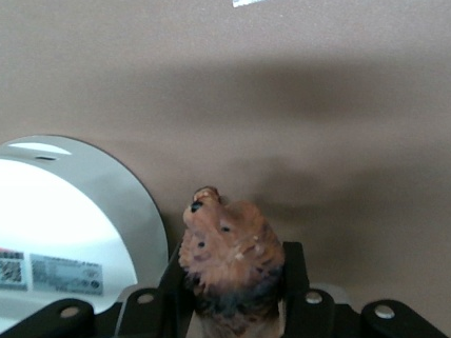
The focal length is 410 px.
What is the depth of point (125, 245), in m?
0.171
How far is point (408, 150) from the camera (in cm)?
18.4
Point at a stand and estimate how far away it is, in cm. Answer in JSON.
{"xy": [40, 223], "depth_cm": 17.5}
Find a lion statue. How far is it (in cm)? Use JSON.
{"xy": [228, 252], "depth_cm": 13.0}
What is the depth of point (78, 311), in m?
0.109
